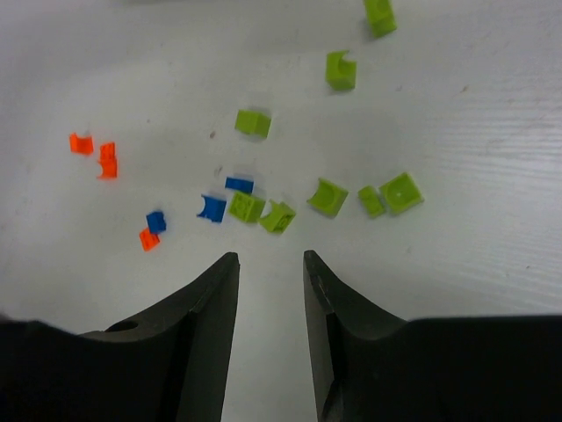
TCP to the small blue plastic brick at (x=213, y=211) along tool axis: 0.07 m
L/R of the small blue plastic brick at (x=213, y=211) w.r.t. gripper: Left
